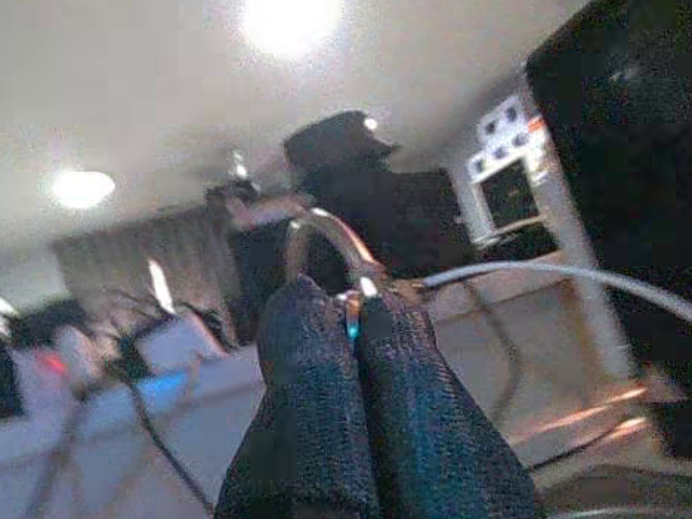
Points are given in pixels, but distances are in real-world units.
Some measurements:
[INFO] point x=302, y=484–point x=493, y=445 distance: 2.2 centimetres
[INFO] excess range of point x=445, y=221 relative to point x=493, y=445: 68.0 centimetres
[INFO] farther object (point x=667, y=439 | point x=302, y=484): point x=667, y=439
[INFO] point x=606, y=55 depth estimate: 55.2 centimetres
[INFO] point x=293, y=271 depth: 53.7 centimetres
